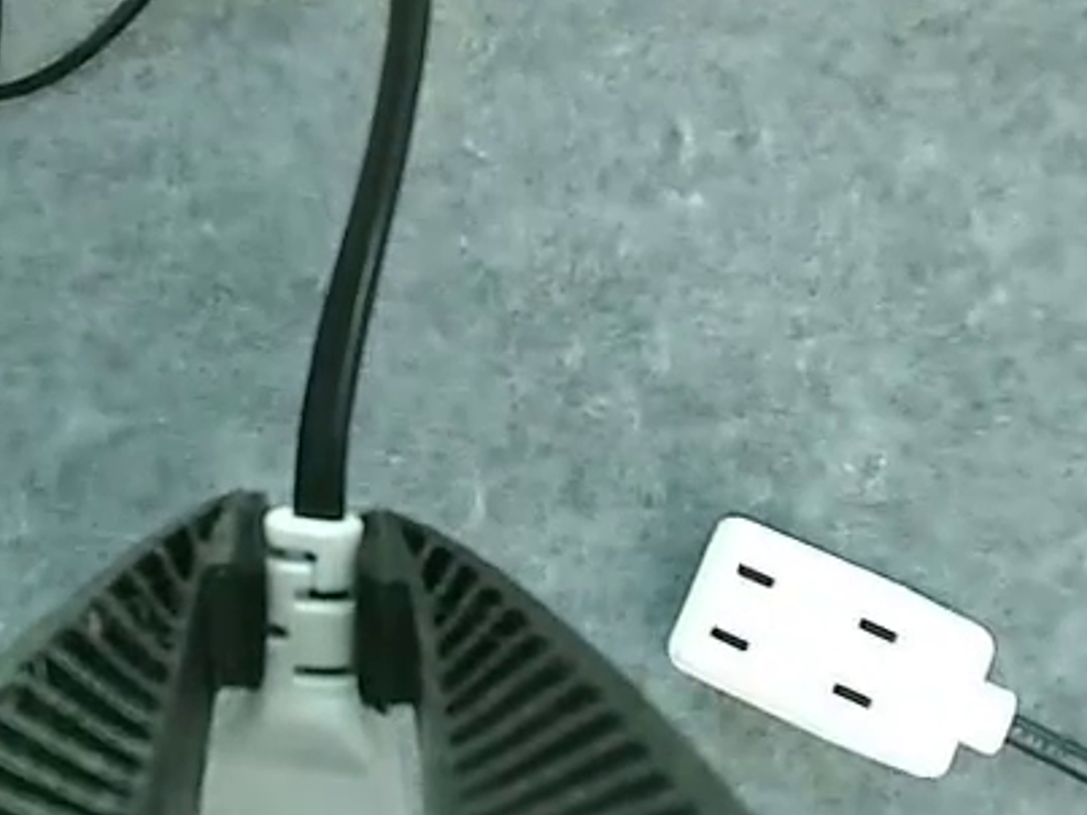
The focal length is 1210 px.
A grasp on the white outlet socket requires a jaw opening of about 1.2 inches.
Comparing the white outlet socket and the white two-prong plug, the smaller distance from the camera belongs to the white two-prong plug.
